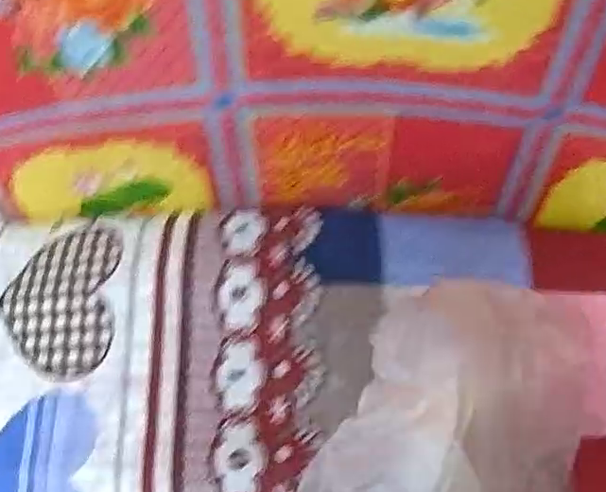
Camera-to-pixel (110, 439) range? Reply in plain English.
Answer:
The z-distance from the camera to pixel (110, 439) is 24.2 cm.
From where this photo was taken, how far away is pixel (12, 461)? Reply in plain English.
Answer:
The camera sees pixel (12, 461) at a depth of 23.8 cm.
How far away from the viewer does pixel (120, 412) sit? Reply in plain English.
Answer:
The z-distance from the camera to pixel (120, 412) is 25.0 cm.
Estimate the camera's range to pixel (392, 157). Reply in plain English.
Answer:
From where the picture was taken, pixel (392, 157) is about 28.7 cm away.
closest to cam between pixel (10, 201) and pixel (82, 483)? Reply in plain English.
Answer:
Checking pixel (10, 201) against pixel (82, 483), the one with less depth is pixel (82, 483).
